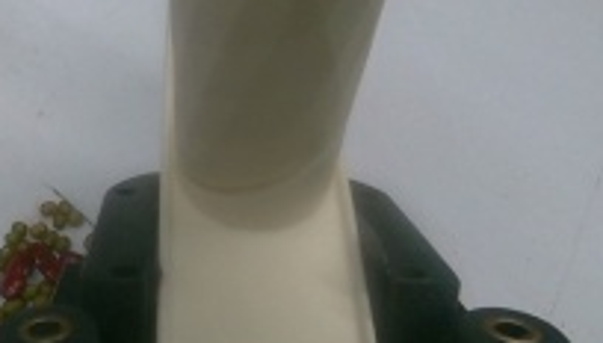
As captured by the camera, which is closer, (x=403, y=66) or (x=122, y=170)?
(x=122, y=170)

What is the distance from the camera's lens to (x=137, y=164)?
19.5cm

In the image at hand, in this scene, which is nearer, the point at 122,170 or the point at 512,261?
the point at 122,170

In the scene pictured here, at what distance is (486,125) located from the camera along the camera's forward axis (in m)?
0.26

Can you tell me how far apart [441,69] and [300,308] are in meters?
0.20

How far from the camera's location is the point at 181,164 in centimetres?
9.5

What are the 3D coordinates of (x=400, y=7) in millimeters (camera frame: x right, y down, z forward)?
(41, -70, 292)

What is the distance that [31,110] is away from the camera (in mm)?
194

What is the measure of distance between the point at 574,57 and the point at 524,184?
9.1cm

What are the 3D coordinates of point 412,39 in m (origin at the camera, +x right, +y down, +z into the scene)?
(0.044, -0.053, 0.278)

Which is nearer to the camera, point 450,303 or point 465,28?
point 450,303

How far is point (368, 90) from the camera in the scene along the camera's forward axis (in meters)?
0.25

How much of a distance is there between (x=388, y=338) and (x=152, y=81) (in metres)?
0.16

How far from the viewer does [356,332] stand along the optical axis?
0.08m

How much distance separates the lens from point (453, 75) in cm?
27.1

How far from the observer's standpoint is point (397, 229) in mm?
95

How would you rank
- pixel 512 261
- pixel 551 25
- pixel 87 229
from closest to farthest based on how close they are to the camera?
pixel 87 229, pixel 512 261, pixel 551 25

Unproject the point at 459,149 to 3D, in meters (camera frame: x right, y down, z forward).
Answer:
(0.055, -0.007, 0.244)

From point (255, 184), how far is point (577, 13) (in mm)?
281

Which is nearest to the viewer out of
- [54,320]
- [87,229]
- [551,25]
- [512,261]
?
[54,320]

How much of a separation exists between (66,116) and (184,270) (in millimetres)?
129

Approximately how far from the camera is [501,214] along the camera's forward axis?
9.02 inches
